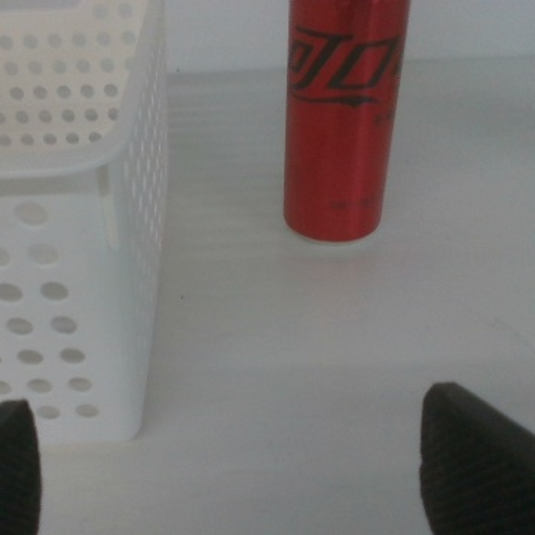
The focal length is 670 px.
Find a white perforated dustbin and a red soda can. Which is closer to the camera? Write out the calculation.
White perforated dustbin: pixel (36, 297), depth ≈ 22.0 cm
Red soda can: pixel (345, 119), depth ≈ 32.2 cm
Compare the depths: 22.0 < 32.2
Closer: white perforated dustbin
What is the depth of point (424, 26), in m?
0.580
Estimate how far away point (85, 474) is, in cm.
26.5
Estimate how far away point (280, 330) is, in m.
0.329
